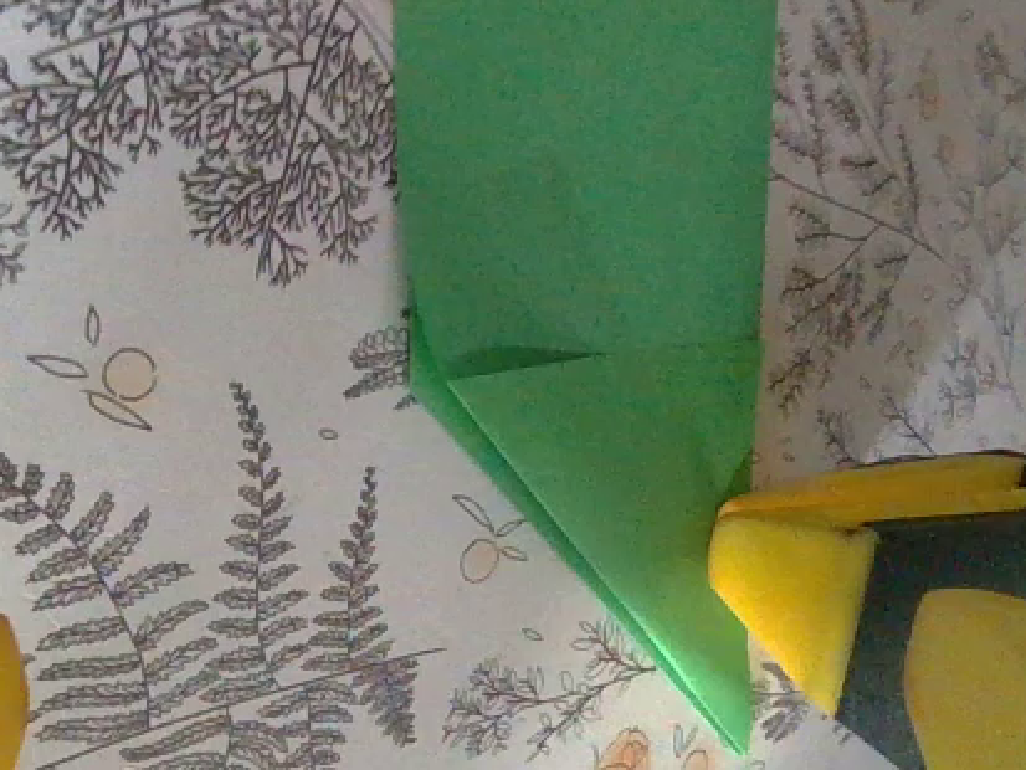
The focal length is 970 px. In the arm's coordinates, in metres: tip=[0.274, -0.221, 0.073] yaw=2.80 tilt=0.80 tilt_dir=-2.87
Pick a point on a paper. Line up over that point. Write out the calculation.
Paper: at (587, 172)
Going straight down, the gripper lands at: (200, 529)
Gap right in the picture ≈ 0.078 m
Gap up in the picture ≈ 0.055 m
Picture right, in the arm's axes = (cos(yaw), sin(yaw)) = (cos(2.80), sin(2.80)) = (-0.942, 0.335)
Picture up, in the arm's axes = (-sin(yaw), cos(yaw)) = (-0.335, -0.942)
Move = gap right * picture right + gap up * picture up = 0.078 * (-0.942, 0.335) + 0.055 * (-0.335, -0.942) = (-0.092, -0.026) m
Goal = tip + move = (0.274, -0.221) + (-0.092, -0.026) = (0.182, -0.247) m
Length of the move = sqrt((-0.092)^2 + (-0.026)^2) = 0.096 m
Lined up before moving (within 0.02 m)? 0.096 >= 0.02, so no
